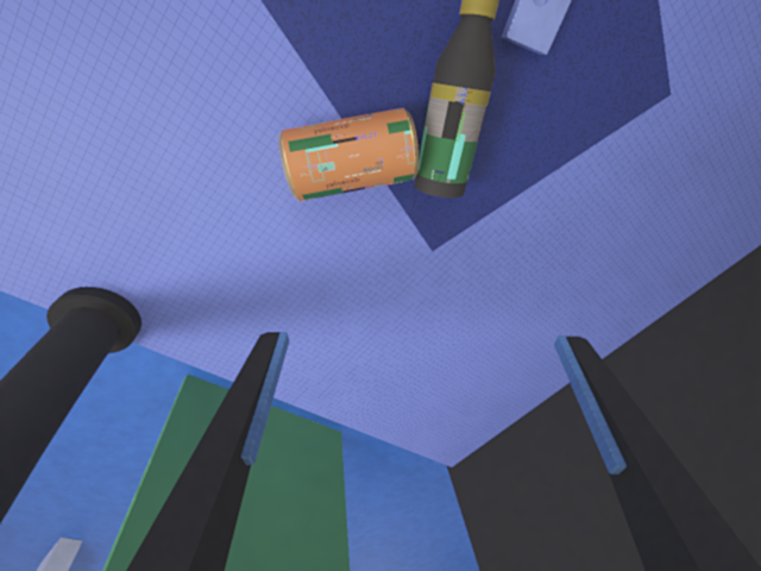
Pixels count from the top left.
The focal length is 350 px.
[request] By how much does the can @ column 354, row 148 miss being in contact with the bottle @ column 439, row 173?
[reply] 0.2 inches
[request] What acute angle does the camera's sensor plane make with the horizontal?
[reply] 34°
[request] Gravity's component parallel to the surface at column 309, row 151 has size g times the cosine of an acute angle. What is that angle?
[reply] 60°
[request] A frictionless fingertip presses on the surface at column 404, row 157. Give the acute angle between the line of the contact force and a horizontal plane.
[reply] 85°
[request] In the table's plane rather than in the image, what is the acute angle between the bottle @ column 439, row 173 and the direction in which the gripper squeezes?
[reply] 82°
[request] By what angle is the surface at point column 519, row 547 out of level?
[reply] 90°
